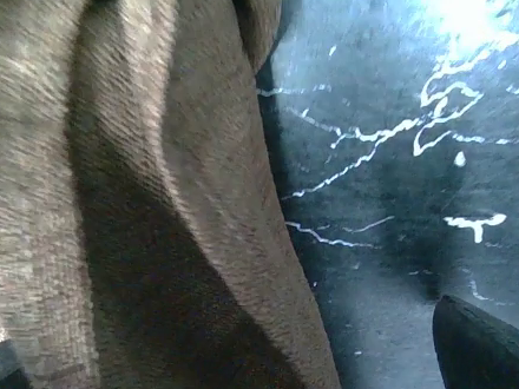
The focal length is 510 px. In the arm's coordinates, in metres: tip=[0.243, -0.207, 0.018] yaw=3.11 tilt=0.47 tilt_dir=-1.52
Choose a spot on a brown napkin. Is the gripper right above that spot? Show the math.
Brown napkin: at (98, 48)
Where the gripper would land: (280, 300)
Error right in the picture ≈ -0.028 m
Error up in the picture ≈ 0.071 m
Picture right, in the arm's axes = (cos(yaw), sin(yaw)) = (cos(3.11), sin(3.11)) = (-1.000, 0.032)
Picture up, in the arm's axes = (-sin(yaw), cos(yaw)) = (-0.032, -1.000)
Move = error right · picture right + error up · picture up = -0.028 · (-1.000, 0.032) + 0.071 · (-0.032, -1.000) = (0.026, -0.072) m
Goal = tip + move = (0.243, -0.207) + (0.026, -0.072) = (0.269, -0.279) m
Length of the move = √(0.026² + (-0.072)²) = 0.077 m
Lined up (within 0.02 m)? 0.077 ≥ 0.02, so no
